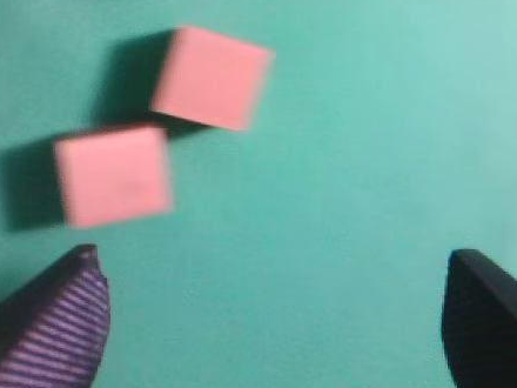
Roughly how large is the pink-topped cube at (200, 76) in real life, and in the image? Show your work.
Physical span ≈ 3.2 cm
Opposite edges: (164, 65), (258, 95)
Span in pixels = √((258 − 164)² + (95 − 65)²) = 99 px
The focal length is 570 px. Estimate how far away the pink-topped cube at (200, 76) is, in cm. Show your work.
Distance = focal length × physical span / span in pixels = 570 × 3.2 / 99 = 18.4 cm
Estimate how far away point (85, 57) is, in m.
0.20
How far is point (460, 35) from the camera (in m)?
0.24
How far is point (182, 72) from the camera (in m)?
0.18
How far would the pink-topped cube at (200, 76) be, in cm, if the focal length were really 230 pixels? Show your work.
Distance = focal length × physical span / span in pixels = 230 × 3.2 / 99 = 7.4 cm
